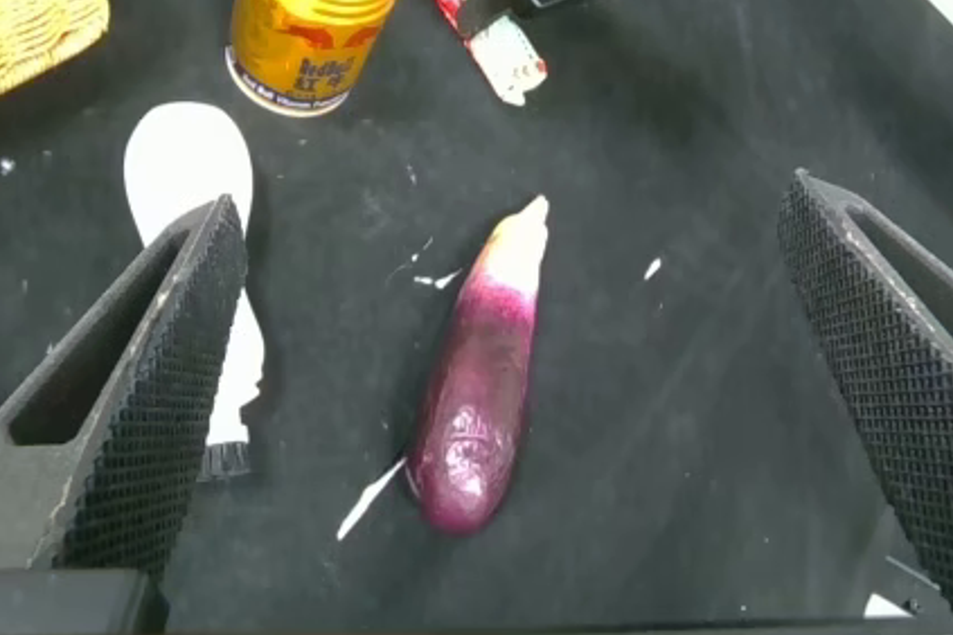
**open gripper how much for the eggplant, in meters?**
0.035

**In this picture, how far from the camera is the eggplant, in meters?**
0.288

